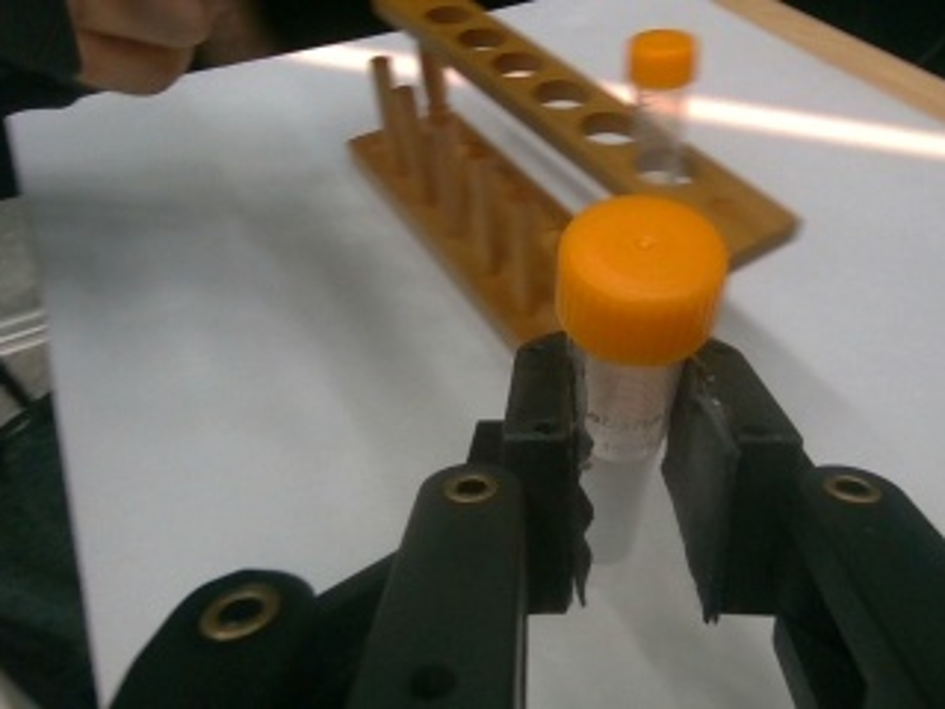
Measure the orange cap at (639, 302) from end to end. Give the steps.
True span ≈ 1.8 cm
Opposite edges: (635, 364), (646, 196)
Span in the image = √((646 − 635)² + (364 − 196)²) = 168 px
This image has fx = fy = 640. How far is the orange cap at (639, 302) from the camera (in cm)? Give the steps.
Depth = focal length × true span / span in the image = 640 × 1.8 / 168 = 6.9 cm
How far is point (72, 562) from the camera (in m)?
0.258
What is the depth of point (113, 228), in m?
0.324
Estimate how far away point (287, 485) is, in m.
0.230
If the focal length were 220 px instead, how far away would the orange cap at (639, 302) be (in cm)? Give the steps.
Depth = focal length × true span / span in the image = 220 × 1.8 / 168 = 2.4 cm
